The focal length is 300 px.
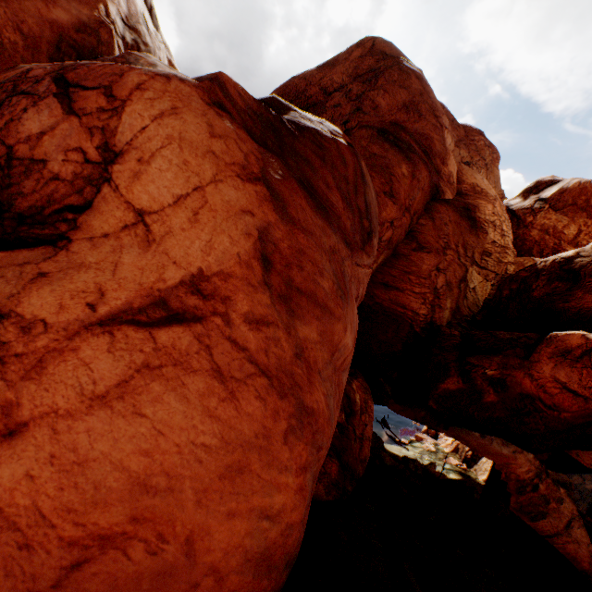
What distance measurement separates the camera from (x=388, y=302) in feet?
66.0

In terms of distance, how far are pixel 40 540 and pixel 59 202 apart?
659cm

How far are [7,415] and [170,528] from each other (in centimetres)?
355

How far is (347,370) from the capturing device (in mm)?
10562

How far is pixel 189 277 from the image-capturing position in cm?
680

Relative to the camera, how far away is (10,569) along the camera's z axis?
4.70m

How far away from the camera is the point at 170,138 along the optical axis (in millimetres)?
7387

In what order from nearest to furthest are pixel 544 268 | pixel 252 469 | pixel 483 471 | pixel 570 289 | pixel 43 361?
pixel 43 361, pixel 252 469, pixel 570 289, pixel 544 268, pixel 483 471

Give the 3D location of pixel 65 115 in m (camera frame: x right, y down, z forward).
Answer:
(-5.70, -4.46, 7.30)

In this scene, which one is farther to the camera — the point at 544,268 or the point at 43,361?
the point at 544,268

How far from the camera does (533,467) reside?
1652 cm

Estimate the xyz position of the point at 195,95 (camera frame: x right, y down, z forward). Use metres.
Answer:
(-2.81, -5.60, 8.28)

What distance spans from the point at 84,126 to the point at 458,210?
2219 centimetres

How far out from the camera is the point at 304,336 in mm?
8203

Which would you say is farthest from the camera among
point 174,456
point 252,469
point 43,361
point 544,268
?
point 544,268

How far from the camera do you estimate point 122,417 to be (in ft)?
18.1

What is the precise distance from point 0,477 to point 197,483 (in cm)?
312

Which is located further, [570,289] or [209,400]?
[570,289]

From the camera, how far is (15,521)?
15.6 ft

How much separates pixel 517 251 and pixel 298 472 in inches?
1315

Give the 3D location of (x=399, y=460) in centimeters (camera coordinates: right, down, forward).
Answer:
(1149, 1829, 3297)

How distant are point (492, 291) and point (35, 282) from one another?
90.2 feet

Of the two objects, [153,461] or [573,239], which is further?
[573,239]
